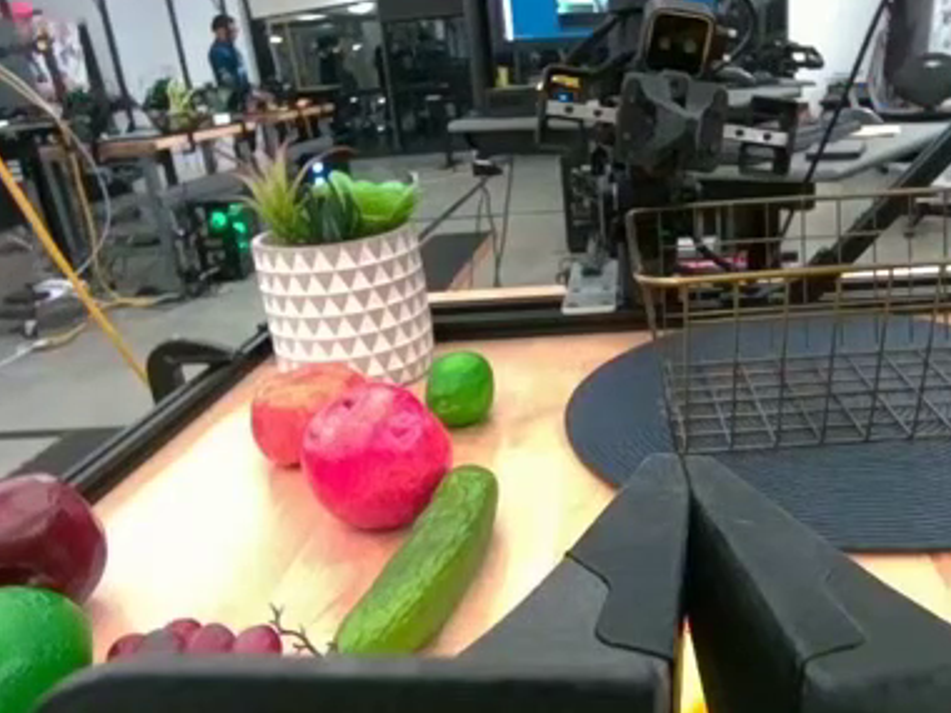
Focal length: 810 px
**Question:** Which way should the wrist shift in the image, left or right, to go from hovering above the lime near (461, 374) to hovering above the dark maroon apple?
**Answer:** Left

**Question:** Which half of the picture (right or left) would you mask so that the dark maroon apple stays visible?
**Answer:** Right

